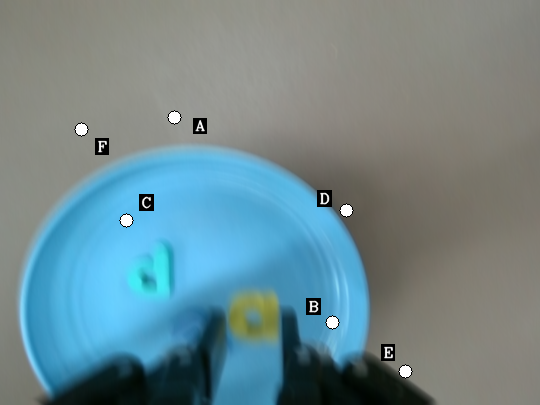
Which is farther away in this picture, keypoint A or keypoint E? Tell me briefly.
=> I think keypoint E.
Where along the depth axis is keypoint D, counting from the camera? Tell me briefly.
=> 21.0 cm, roughly.
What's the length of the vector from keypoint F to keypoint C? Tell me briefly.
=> ~5.9 cm
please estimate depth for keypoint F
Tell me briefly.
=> Around 18.9 cm.
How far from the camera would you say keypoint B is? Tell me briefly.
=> Maybe 20.6 cm.
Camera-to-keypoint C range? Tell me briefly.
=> About 19.1 cm.
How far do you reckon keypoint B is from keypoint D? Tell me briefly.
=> Around 7.2 cm, point to point.
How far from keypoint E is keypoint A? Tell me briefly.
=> Around 23.4 cm, point to point.
